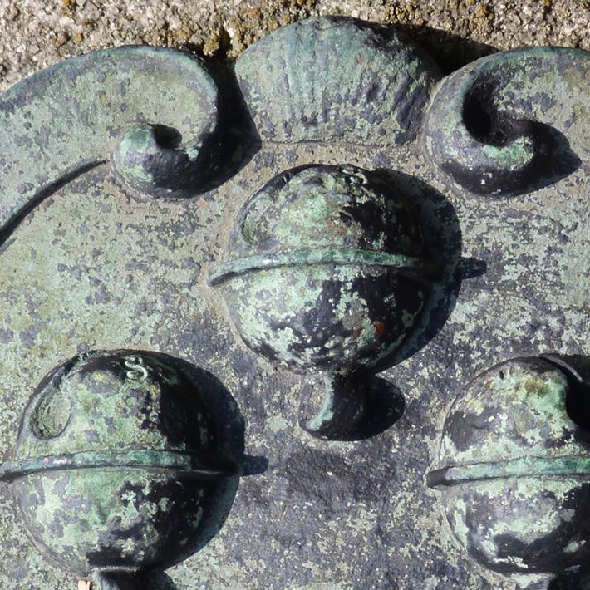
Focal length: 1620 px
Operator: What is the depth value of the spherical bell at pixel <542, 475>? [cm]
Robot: 36.3 centimeters.
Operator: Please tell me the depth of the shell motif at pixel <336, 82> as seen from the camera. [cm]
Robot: 37.9 centimeters.
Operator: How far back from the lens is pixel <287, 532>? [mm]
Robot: 386 millimeters.
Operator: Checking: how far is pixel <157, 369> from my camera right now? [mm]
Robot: 378 millimeters.
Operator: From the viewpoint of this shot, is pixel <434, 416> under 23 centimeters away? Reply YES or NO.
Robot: NO.
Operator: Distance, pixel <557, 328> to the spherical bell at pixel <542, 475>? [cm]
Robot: 4.0 centimeters.
